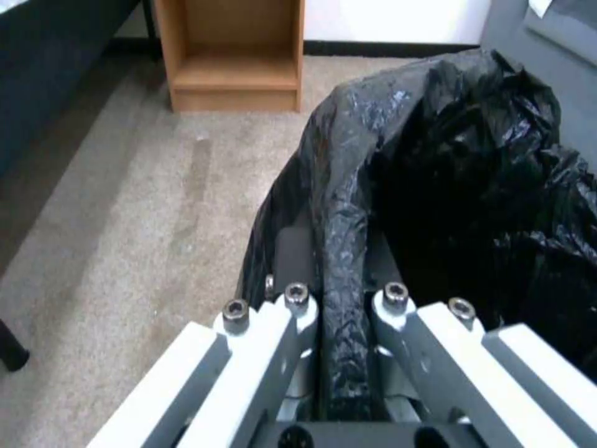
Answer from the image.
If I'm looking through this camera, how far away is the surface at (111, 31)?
29.7in

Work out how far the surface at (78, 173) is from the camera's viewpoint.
29.0in

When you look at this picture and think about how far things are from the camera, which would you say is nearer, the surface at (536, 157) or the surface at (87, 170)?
The surface at (536, 157)

